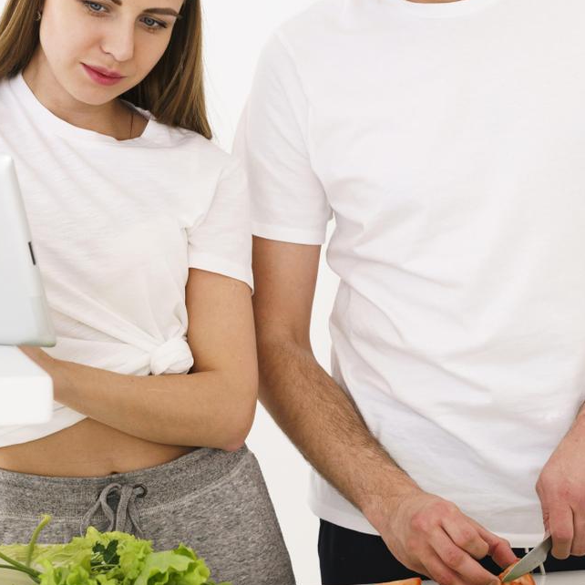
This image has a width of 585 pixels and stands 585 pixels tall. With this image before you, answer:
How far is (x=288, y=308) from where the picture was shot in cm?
192

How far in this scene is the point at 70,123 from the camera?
1.76 meters

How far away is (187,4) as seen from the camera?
1.81m

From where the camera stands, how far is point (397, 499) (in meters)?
1.69

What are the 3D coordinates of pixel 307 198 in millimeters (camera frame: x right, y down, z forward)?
(21, -130, 1912)

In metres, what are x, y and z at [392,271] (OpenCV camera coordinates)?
(0.13, -0.03, 1.86)

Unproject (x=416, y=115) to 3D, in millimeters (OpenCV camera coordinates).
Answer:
(164, -234, 1837)

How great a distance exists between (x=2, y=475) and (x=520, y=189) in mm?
742

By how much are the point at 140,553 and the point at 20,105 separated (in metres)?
0.74

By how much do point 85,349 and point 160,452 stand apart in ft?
0.51

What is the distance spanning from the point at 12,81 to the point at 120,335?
0.37 m

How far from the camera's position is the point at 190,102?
6.07 ft

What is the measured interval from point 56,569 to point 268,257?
79 centimetres

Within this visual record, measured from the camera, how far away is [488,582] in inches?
59.9

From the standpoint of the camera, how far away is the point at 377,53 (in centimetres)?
187

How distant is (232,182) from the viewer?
1.79 meters

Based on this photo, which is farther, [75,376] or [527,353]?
[527,353]

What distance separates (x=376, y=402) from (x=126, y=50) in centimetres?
59

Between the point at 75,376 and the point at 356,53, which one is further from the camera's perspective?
the point at 356,53

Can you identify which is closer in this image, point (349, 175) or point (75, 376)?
point (75, 376)

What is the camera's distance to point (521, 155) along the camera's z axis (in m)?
1.80
